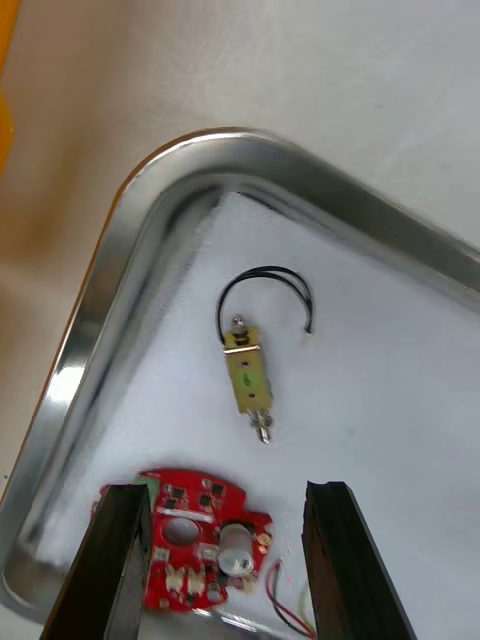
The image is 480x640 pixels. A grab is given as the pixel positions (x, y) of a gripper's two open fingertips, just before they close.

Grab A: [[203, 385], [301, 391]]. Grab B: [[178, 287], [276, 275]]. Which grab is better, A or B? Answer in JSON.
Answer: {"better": "A", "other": "misses"}

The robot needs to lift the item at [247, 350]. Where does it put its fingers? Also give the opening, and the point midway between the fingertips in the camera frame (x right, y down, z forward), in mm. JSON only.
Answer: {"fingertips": [[211, 395], [298, 380]], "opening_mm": 37, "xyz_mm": [10, 32, 162]}

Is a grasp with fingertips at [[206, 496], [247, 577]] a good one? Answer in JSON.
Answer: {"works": true}

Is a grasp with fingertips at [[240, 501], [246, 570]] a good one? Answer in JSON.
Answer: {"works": true}

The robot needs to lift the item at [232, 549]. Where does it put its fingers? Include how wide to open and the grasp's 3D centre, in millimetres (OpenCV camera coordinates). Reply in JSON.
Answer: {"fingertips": [[197, 535], [274, 539]], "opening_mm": 38, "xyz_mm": [3, 113, 194]}

